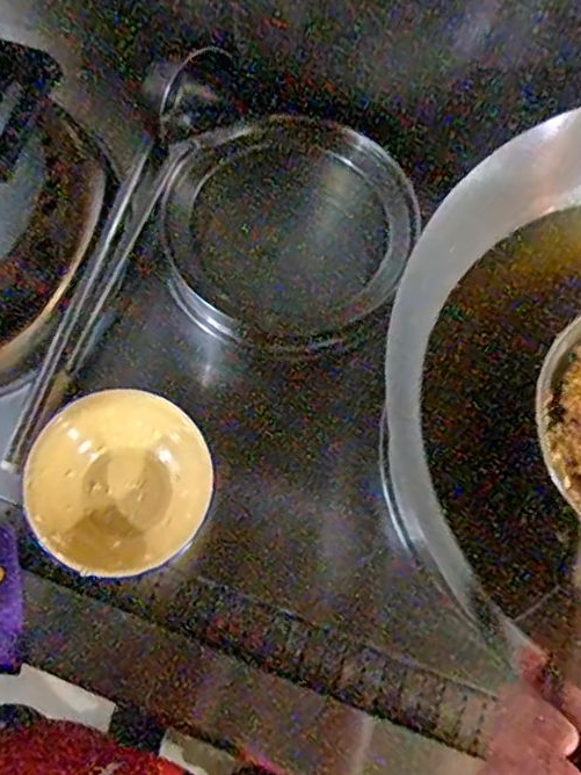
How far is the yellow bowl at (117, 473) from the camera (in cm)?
69.4
